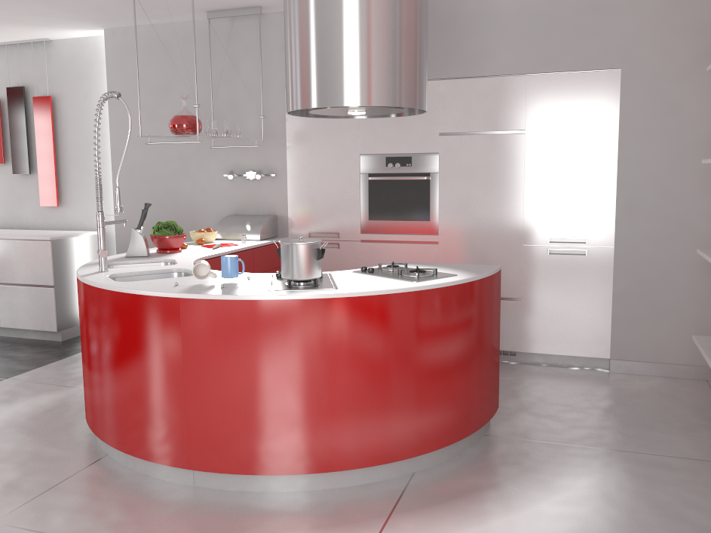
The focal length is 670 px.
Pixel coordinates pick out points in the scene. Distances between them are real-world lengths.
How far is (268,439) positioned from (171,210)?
3.20m

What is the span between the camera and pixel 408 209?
4.93 meters

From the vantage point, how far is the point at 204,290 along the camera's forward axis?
9.50 feet

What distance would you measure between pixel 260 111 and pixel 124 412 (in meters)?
2.85

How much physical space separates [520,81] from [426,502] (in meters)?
2.96

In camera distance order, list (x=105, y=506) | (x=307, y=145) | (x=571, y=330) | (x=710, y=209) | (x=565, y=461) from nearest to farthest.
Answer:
(x=105, y=506) → (x=565, y=461) → (x=710, y=209) → (x=571, y=330) → (x=307, y=145)

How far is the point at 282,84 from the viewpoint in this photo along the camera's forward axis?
5115 millimetres

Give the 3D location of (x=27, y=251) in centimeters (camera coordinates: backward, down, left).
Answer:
(-554, -13, 272)

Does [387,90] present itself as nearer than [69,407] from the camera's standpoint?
Yes

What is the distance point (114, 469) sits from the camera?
3170 millimetres

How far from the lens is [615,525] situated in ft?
8.64

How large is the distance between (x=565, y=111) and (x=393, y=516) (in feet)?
9.81

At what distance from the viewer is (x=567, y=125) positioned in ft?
14.8

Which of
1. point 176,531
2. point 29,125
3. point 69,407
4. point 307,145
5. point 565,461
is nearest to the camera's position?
point 176,531

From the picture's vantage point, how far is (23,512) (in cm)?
278

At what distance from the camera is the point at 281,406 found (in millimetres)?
2838

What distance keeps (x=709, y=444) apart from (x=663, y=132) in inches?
78.8

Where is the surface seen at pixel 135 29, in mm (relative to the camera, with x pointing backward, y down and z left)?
(-4222, -1504, 1398)

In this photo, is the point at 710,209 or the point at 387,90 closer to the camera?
the point at 387,90

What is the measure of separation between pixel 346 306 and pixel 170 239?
6.03 feet

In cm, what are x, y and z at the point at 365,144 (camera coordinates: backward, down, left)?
(-497, -91, -7)

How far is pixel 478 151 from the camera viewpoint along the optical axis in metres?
4.71
